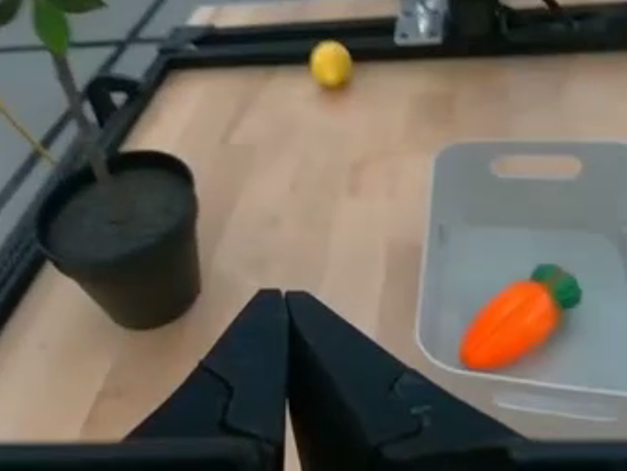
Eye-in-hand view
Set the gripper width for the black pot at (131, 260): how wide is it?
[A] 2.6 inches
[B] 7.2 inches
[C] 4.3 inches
C
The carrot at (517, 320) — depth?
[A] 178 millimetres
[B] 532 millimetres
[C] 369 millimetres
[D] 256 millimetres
C
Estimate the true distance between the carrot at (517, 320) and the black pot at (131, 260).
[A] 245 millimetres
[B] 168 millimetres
A
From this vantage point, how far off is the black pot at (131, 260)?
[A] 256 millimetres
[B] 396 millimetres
B
